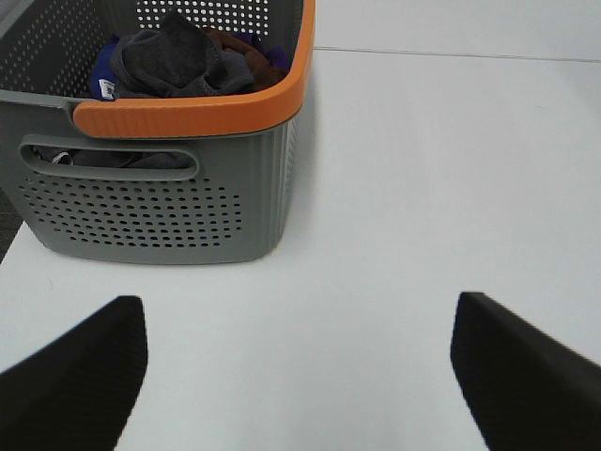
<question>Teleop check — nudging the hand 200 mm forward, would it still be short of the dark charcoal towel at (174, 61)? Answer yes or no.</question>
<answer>yes</answer>
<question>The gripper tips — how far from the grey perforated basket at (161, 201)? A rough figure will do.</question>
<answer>approx. 258 mm</answer>
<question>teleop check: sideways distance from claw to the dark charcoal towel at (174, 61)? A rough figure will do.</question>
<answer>119 mm to the left</answer>
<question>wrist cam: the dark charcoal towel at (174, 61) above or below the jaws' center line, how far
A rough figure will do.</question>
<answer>41 mm up</answer>
